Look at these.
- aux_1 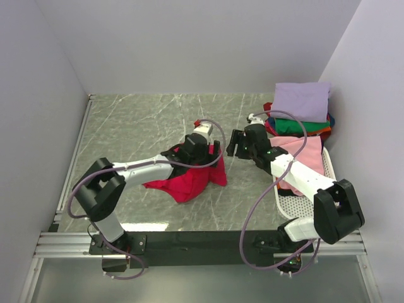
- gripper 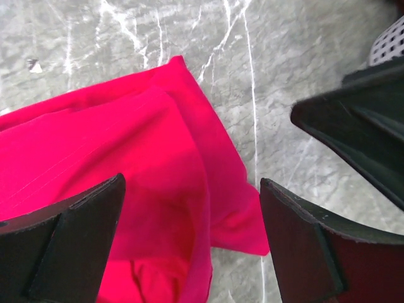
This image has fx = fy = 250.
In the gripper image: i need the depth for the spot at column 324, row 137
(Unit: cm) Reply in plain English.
It's about 13.2 cm away.
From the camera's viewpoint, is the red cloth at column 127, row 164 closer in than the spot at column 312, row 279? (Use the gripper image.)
no
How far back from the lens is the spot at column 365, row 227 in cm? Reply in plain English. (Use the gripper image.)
7.7 cm from the camera.
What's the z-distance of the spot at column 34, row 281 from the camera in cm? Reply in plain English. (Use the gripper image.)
Maybe 7.2 cm.
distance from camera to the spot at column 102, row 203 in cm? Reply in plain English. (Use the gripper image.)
The depth is 11.8 cm.
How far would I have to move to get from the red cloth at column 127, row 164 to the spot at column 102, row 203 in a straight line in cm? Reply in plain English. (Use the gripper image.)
The distance is about 6.1 cm.
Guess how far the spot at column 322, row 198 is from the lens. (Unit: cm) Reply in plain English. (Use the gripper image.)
It's about 28.0 cm away.
